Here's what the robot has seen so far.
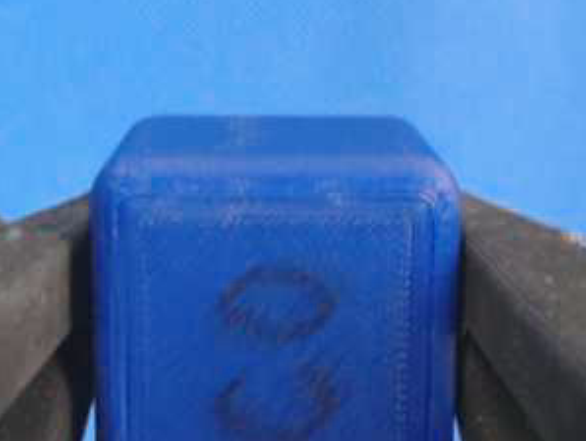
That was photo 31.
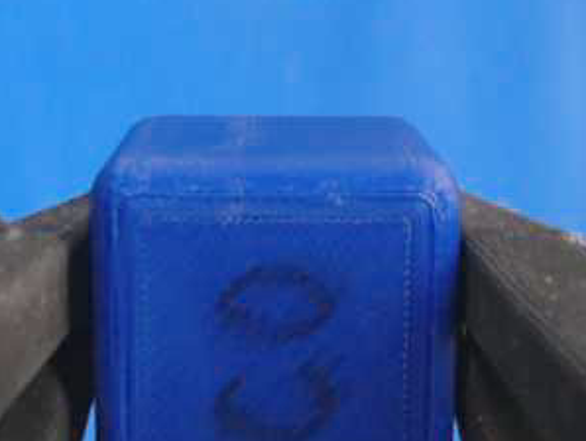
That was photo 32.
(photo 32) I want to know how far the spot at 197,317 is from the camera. Roughly 0.131 metres.
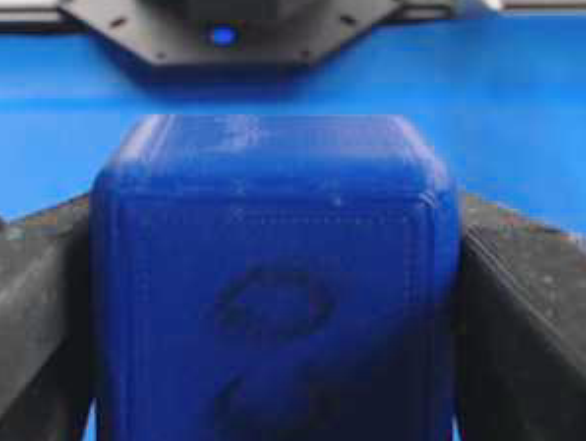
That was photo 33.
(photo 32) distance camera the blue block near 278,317 Estimated at 0.132 metres.
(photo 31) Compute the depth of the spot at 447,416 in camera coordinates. 0.131 metres or so.
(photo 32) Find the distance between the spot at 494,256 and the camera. 0.130 metres or so.
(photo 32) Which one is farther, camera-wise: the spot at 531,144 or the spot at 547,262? The spot at 531,144 is further away.
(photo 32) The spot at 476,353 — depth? Around 0.138 metres.
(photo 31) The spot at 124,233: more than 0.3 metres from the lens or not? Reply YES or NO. NO
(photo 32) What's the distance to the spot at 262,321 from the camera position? Its depth is about 0.132 metres.
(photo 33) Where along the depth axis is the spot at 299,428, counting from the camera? 0.136 metres from the camera.
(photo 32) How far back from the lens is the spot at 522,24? Roughly 0.385 metres.
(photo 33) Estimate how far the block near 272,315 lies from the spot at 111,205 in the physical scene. It comes to 0.021 metres.
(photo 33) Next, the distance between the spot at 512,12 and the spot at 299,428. About 0.585 metres apart.
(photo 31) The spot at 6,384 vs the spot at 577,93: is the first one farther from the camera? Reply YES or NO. NO
